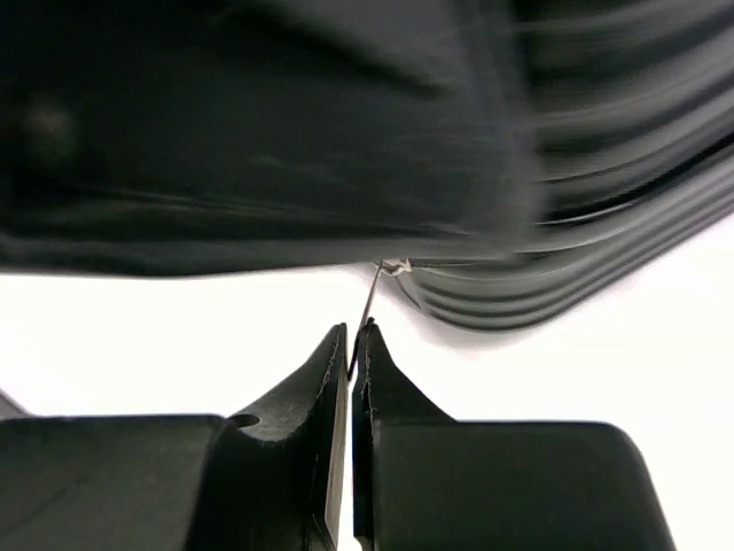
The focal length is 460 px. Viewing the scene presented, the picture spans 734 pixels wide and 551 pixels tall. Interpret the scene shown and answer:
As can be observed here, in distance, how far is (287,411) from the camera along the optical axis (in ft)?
0.261

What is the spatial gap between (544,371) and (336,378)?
0.496ft

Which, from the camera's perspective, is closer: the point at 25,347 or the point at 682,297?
the point at 682,297

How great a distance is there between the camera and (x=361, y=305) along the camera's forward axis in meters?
0.260

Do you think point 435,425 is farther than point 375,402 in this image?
No

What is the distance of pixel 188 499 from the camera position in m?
0.029

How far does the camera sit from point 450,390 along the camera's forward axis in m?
0.225

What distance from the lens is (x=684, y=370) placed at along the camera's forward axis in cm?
20.2

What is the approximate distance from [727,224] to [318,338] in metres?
0.222

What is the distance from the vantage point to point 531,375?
0.217 meters

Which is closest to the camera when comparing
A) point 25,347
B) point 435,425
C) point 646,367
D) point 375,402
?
point 435,425

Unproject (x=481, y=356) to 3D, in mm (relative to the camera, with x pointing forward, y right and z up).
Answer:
(228, 58, -36)

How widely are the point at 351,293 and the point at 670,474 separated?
174 millimetres

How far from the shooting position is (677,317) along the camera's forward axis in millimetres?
212

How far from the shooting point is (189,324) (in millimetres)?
279

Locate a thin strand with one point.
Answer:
(369, 301)

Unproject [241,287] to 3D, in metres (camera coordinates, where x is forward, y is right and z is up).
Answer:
(0.284, -0.079, -0.002)

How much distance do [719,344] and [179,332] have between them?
0.288 meters
